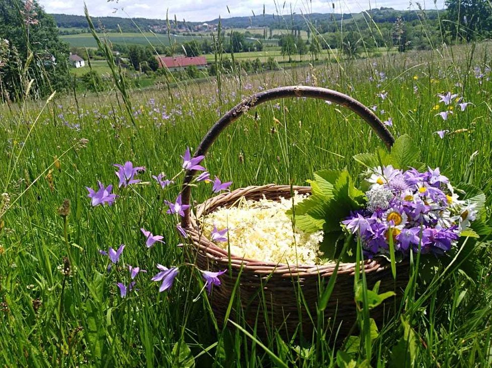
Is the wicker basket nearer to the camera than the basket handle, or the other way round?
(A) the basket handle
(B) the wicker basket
B
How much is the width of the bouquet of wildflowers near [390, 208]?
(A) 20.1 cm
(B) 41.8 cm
A
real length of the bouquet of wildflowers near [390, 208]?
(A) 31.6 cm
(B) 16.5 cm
A
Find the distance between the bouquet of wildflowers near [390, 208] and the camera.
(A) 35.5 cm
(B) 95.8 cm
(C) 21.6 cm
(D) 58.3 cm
B
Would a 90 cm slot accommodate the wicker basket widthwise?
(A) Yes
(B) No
A
